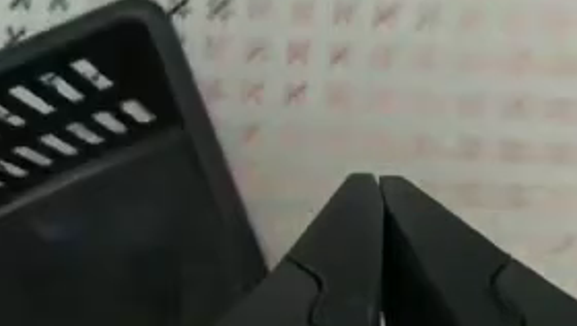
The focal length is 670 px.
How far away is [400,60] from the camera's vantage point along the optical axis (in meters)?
0.32

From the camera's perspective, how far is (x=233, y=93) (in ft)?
1.08

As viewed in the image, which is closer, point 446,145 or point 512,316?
point 512,316

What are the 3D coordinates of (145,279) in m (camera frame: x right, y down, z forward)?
(-0.067, 0.054, 0.326)

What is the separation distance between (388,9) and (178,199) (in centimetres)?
13.8

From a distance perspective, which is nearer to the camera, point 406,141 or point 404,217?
point 404,217

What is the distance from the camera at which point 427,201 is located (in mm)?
92

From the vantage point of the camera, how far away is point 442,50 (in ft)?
1.05

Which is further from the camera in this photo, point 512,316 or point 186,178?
point 186,178

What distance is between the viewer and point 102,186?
0.33 meters

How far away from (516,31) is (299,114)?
0.370 feet

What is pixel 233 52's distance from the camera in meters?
0.33

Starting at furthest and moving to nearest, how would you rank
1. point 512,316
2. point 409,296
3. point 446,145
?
point 446,145 > point 409,296 > point 512,316

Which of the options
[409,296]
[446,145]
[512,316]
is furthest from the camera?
[446,145]

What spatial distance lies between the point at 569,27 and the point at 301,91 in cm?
13.4

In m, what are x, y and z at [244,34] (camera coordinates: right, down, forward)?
(-0.022, -0.065, 0.332)

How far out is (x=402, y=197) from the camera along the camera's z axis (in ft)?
0.32

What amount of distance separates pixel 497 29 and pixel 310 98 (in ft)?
0.32

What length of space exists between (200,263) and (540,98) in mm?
179

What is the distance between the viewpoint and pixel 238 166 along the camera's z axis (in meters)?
0.33

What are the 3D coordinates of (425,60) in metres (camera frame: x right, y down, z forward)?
(0.067, -0.050, 0.320)

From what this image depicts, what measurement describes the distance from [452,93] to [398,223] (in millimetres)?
243

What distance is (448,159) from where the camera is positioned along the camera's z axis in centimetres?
31.5
